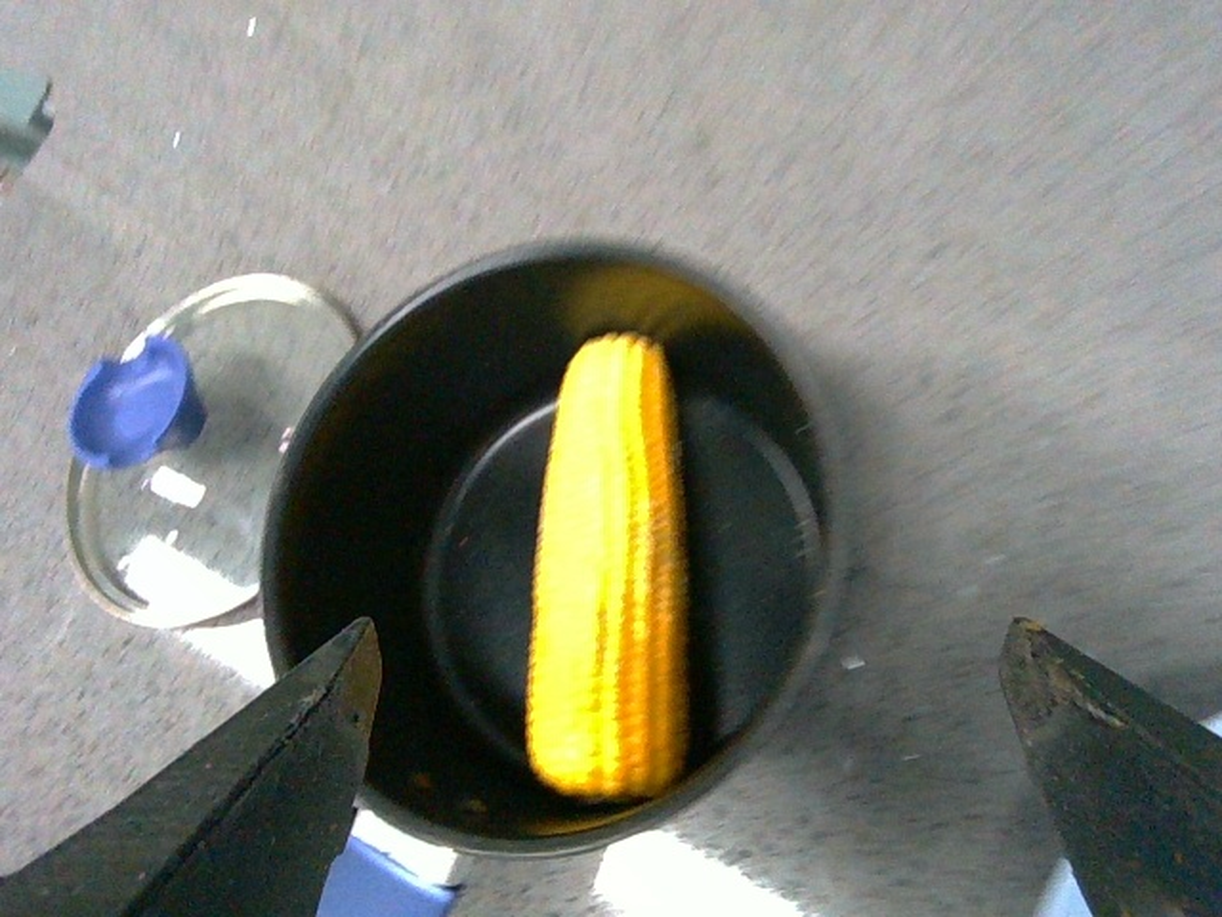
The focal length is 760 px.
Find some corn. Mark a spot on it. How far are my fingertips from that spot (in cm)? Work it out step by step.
Where the fingertips would meet: at (671, 638), depth ≈ 10.0 cm
Corn: at (608, 639), depth ≈ 22.3 cm
Forward = object depth - fingertip depth = 22.3 - 10.0 = 12.3 cm
Right of the fingertips ≈ -0.9 cm
Down from the fingertips ≈ 2.8 cm
Straight-line distance = sqrt(forward^2 + right^2 + down^2) = sqrt(12.3^2 + (-0.9)^2 + 2.8^2) = 12.6 cm
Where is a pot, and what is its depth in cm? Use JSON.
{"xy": [409, 486], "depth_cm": 28.0}
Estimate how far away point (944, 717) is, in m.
0.235
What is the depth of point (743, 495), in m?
0.268
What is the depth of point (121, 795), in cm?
31.4
